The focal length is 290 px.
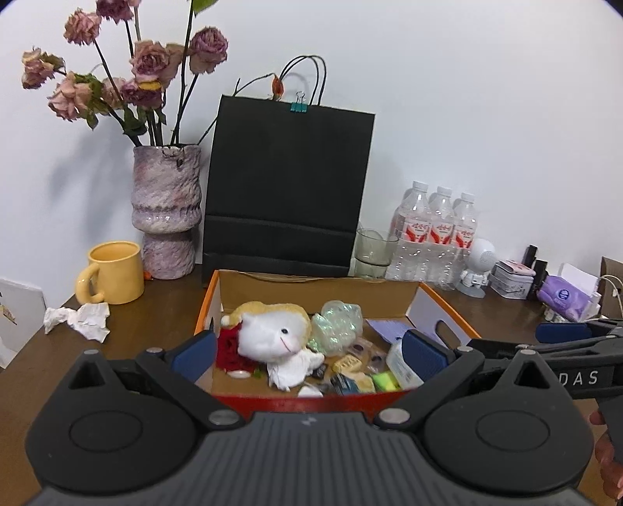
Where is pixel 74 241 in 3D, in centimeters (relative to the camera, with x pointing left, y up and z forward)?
(58.2, 4.9, 54.4)

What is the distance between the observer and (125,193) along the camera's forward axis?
526mm

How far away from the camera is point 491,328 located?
0.477 meters

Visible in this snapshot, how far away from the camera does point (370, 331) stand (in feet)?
1.433

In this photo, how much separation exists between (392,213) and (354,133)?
229mm

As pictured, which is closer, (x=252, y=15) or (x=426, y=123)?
(x=252, y=15)

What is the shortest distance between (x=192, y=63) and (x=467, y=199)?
586 mm

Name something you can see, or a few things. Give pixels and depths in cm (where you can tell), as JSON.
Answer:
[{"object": "black paper bag", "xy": [288, 191], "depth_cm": 45.5}, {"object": "yellow mug", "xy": [113, 278], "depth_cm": 37.0}, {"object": "crumpled white tissue", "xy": [80, 317], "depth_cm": 30.7}, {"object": "crumpled clear bag", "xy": [339, 327]}]

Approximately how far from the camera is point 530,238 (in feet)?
2.153

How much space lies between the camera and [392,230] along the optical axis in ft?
1.986

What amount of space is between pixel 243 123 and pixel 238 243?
197mm

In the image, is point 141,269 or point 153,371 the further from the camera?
point 141,269

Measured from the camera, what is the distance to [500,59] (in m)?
0.464

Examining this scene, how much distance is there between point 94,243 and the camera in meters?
0.554

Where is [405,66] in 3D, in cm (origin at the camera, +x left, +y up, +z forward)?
(-19.8, 40.1, 47.8)

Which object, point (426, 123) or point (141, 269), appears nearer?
point (141, 269)

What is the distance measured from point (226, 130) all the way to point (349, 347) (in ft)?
1.210

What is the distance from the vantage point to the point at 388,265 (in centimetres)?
56.8
